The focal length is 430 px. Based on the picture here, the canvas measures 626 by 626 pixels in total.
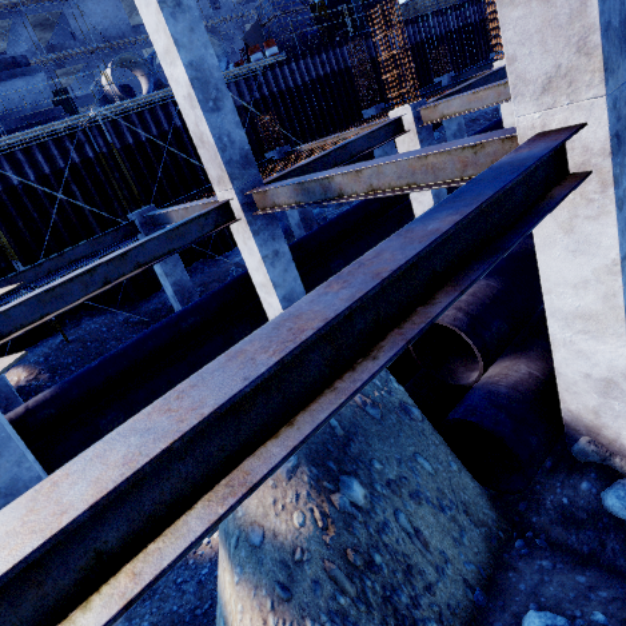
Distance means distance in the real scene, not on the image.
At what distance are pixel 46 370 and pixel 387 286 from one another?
12431mm

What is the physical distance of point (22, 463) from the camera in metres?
5.21

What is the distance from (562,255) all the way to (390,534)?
2840mm

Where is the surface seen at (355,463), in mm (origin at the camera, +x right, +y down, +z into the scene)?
(373, 1387, 4059)

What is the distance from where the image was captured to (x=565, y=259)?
12.7 feet

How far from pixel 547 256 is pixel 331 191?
2.79 meters

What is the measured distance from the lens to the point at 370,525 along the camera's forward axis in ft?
12.5

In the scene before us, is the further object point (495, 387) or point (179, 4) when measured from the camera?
point (179, 4)

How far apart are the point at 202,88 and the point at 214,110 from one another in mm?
340

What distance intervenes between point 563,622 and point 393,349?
3383 mm

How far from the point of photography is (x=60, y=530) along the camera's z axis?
3.78 feet

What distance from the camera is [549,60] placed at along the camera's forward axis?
10.4 ft

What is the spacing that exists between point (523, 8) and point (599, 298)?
7.69 ft

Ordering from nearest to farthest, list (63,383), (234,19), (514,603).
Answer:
(514,603), (63,383), (234,19)

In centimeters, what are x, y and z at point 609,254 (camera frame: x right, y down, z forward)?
(232, -47, 361)

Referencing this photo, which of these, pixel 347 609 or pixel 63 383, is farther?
pixel 63 383

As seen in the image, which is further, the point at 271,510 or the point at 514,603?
the point at 514,603

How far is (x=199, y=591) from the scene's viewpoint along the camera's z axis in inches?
222

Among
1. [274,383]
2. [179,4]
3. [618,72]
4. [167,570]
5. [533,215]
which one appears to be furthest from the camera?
[179,4]

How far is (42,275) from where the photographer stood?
9508mm

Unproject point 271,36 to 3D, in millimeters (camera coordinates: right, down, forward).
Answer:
(-1999, -12977, 19458)

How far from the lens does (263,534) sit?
11.6 ft

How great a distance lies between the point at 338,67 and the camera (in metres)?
20.4
